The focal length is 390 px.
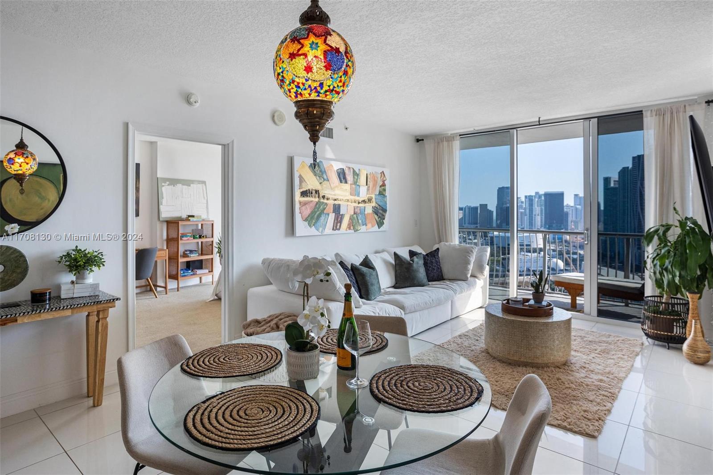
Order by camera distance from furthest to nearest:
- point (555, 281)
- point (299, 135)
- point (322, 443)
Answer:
point (555, 281) → point (299, 135) → point (322, 443)

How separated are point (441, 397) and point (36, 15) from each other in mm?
3090

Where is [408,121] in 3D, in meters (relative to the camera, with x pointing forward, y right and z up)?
(5.26, 0.70, 1.55)

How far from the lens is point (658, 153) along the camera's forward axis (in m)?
4.27

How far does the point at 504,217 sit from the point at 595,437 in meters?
3.65

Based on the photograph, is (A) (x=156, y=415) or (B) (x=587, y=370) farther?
(B) (x=587, y=370)

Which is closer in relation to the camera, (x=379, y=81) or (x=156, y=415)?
(x=156, y=415)

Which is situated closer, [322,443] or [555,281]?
[322,443]

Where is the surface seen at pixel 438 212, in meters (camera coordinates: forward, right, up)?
(6.04, 1.26, 0.38)

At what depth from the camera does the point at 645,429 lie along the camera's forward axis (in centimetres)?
240

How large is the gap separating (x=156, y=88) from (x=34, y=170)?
3.62ft

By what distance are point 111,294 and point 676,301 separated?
16.9 feet

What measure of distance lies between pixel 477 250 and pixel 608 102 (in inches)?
90.1

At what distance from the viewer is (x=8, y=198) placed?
2559 mm

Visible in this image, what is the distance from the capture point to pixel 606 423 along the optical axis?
2479mm

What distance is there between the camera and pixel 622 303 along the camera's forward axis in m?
4.84

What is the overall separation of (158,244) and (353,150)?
13.4 ft

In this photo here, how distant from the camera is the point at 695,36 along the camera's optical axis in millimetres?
2740

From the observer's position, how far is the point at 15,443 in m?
2.28

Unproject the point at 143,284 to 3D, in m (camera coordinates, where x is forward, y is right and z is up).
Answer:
(6.71, -3.63, -0.79)

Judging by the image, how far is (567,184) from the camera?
16.9 ft

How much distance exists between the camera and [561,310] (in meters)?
3.63

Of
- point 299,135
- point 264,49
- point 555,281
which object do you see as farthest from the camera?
point 555,281
